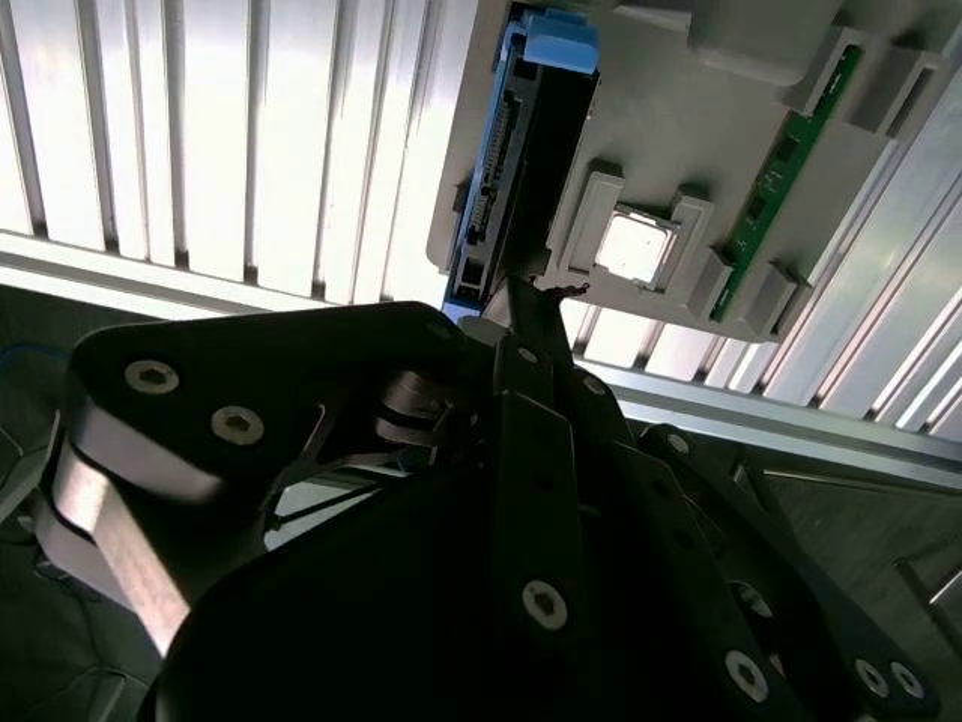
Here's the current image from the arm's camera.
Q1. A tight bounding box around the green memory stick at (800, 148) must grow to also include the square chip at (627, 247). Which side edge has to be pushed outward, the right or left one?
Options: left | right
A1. left

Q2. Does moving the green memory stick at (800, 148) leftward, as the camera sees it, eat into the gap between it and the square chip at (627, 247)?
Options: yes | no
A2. yes

